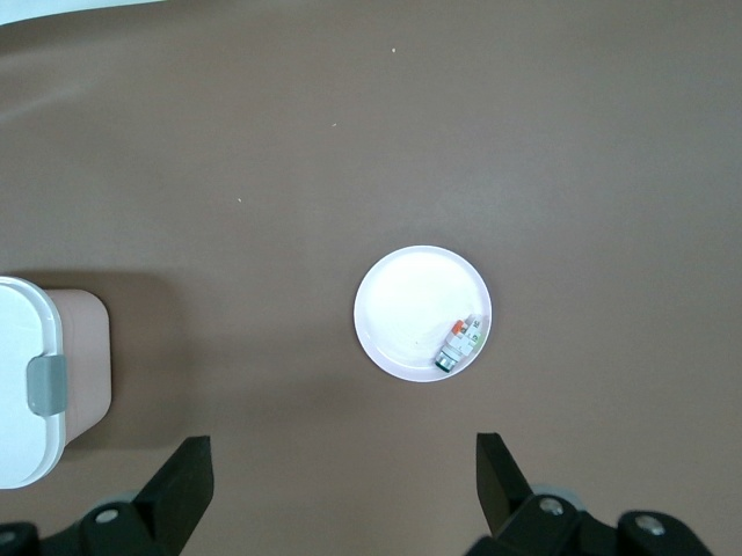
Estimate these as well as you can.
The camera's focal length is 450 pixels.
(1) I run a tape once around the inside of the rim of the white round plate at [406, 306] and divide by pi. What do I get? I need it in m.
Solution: 0.17 metres
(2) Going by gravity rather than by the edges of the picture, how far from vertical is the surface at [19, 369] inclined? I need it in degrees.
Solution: 89 deg
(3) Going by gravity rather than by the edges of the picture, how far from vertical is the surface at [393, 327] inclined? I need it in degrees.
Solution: 88 deg
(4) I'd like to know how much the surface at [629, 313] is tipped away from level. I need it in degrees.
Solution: 0 deg
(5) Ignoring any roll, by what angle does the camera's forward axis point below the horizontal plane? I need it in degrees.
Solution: 86 deg
